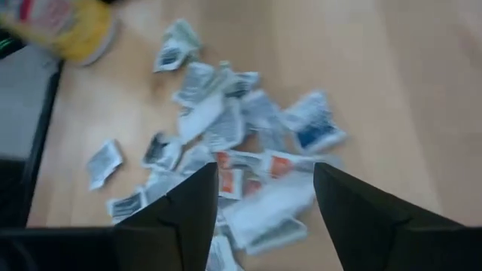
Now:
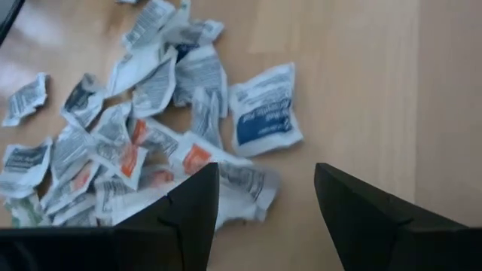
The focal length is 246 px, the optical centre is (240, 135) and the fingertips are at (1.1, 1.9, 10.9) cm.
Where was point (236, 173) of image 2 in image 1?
[310, 166]
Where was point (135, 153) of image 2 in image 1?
[231, 174]
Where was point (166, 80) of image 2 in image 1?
[232, 120]
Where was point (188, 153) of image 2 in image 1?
[270, 164]
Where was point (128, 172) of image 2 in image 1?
[228, 189]
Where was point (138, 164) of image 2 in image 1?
[237, 181]
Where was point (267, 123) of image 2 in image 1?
[317, 129]
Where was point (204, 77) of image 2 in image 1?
[261, 111]
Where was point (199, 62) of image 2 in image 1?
[253, 102]
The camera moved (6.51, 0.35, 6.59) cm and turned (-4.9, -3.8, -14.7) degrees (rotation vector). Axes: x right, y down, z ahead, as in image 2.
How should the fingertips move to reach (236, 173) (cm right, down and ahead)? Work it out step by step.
Same point in image 1: (310, 166)
Lens distortion: small
Corrected for the turn = (310, 166) rotated by (4.9, 3.8, 14.7) degrees = (319, 164)
Disparity in x = 319 − 236 = 83 px
Pixels from centre = 319 − 240 = 79 px
Depth = (focal length × move right − pixels from centre × move ahead) / disparity = (246 × 6.51 − 79 × 6.59) / 83 = (1601.46 − 520.61) / 83 = 1080.85 / 83 = 13.0 cm
Right of the camera = (x − centre x) × depth / focal length = (236 − 240) × 13.0 / 246 = -0.2 cm
Down from the camera = (y − centre y) × depth / focal length = (173 − 135) × 13.0 / 246 = 2.0 cm
Offset = (right, down, depth) − fingertips = (-0.2, 2.0, 13.0) − (1.1, 1.9, 10.9) = (-1.3, 0.1, 2.1) cm
Would the fingertips close on that exact spot? no
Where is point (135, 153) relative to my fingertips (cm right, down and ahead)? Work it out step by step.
Same point in image 1: (231, 174)
Lens distortion: small
Corrected for the turn = (231, 174) rotated by (4.9, 3.8, 14.7) degrees = (240, 151)
Disparity in x = 240 − 135 = 105 px
Pixels from centre = 240 − 240 = 0 px
Depth = (focal length × move right − pixels from centre × move ahead) / disparity = (246 × 6.51 − 0 × 6.59) / 105 = (1601.46 − 0) / 105 = 1601.46 / 105 = 15.3 cm
Right of the camera = (x − centre x) × depth / focal length = (135 − 240) × 15.3 / 246 = -6.5 cm
Down from the camera = (y − centre y) × depth / focal length = (153 − 135) × 15.3 / 246 = 1.1 cm
Offset = (right, down, depth) − fingertips = (-6.5, 1.1, 15.3) − (1.1, 1.9, 10.9) = (-7.6, -0.8, 4.4) cm
Would the fingertips close on that exact spot? no
